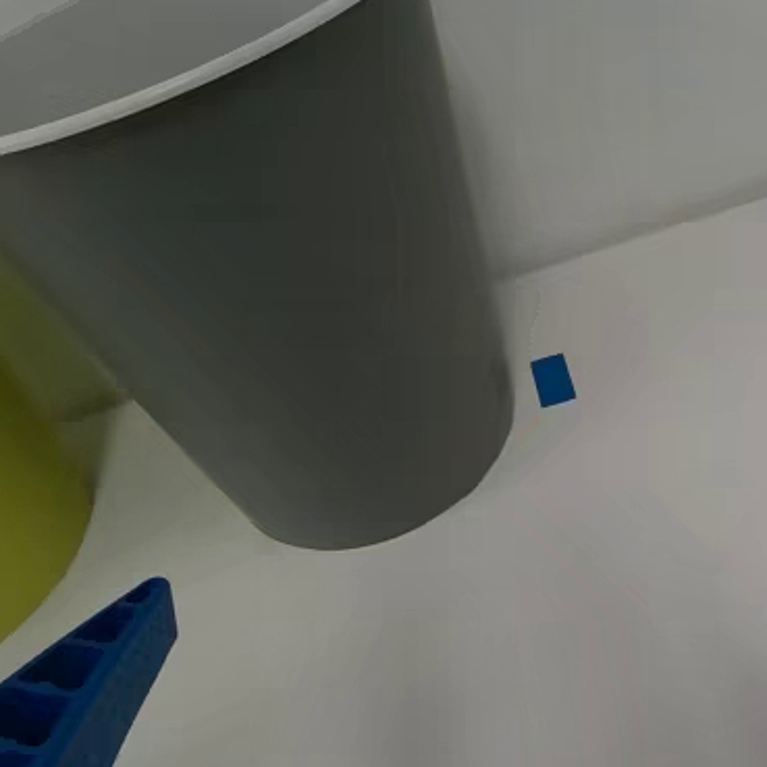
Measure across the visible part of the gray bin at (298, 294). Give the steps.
Physical span ≈ 16.5 cm
Edge pixels: (38, 286), (471, 203)
Span in the image = sqrt((471 - 38)^2 + (286 - 203)^2) = 441 px
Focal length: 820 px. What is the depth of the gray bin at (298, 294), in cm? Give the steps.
Depth = focal length * physical span / span in the image = 820 * 16.5 / 441 = 30.7 cm
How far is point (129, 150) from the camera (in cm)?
23.0
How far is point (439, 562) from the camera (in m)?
0.365
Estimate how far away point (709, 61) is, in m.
0.457
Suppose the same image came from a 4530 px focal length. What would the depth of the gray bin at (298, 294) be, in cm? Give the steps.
Depth = focal length * physical span / span in the image = 4530 * 16.5 / 441 = 169.5 cm
